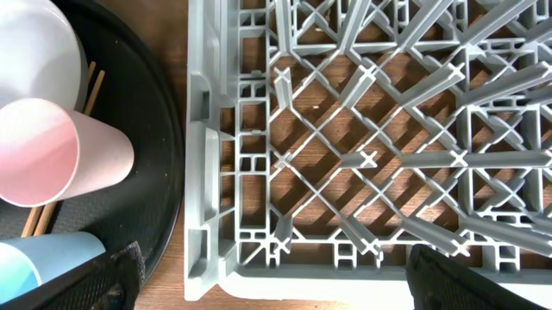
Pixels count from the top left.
In the left-right direction, the pink cup at <52, 155> is displaced from the claw by 0.197 m to the left.
The approach-axis offset between the TCP and the pink cup at <52, 155> is 0.150 m.
